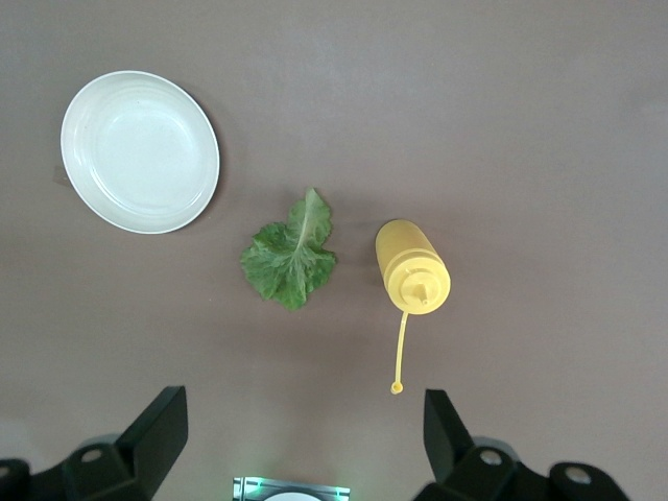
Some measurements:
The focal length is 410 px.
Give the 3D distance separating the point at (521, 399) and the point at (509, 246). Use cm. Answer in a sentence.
I'd say 25.1 cm.

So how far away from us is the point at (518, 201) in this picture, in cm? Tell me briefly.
Approximately 53.2 cm.

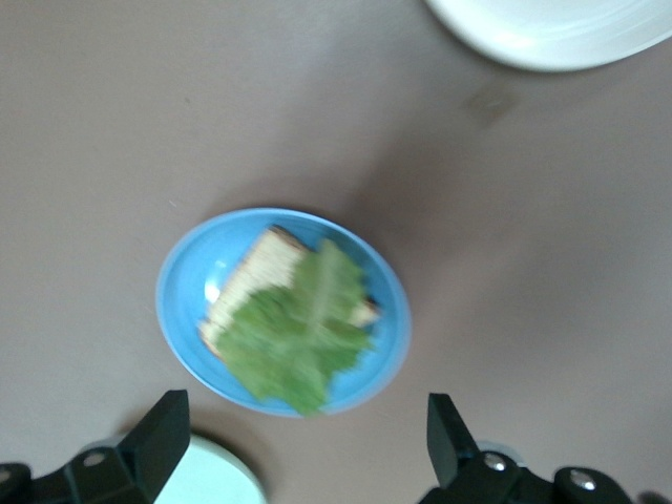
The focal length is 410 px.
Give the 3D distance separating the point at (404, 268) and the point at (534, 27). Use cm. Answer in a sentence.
I'd say 17.7 cm.

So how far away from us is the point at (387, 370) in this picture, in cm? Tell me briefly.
Approximately 34.2 cm.

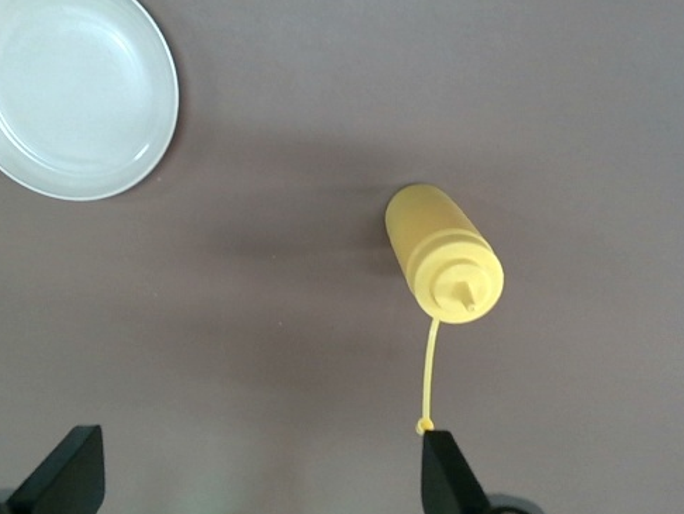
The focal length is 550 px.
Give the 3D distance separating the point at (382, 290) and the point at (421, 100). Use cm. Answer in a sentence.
I'd say 19.0 cm.

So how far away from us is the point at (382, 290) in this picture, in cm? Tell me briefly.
Approximately 55.9 cm.

